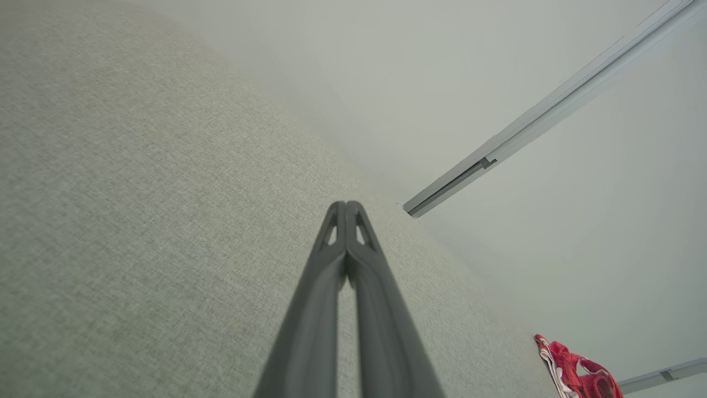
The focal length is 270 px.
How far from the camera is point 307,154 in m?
0.366

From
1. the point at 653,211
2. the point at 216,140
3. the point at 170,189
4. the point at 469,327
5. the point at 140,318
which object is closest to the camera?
the point at 140,318

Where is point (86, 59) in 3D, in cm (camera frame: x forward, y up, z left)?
(22.1, 11.4, 22.6)

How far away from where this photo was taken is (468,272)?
48.7 centimetres

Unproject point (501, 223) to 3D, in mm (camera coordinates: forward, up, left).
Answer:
(762, -90, -427)

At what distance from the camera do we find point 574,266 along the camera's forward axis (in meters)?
0.780

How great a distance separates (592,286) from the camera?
80.1cm

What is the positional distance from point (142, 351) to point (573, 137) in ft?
2.678

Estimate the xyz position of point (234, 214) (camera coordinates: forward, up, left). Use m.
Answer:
(0.223, -0.018, 0.096)

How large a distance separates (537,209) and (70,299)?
0.872m

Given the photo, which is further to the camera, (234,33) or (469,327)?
(234,33)

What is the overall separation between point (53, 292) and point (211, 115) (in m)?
0.204

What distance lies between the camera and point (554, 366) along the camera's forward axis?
45.8 centimetres

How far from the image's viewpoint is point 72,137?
0.173 meters

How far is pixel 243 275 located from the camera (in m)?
0.196

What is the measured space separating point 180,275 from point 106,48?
23.9 centimetres

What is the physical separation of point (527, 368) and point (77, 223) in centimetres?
55.0

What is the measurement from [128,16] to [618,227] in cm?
109.2

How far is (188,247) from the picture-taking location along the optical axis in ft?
0.597

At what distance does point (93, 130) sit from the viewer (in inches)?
7.31

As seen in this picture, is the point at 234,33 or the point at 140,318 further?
the point at 234,33

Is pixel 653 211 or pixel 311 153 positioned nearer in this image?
pixel 311 153

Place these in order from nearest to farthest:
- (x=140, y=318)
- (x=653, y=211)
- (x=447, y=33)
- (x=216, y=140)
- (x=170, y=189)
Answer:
(x=140, y=318) < (x=170, y=189) < (x=216, y=140) < (x=447, y=33) < (x=653, y=211)
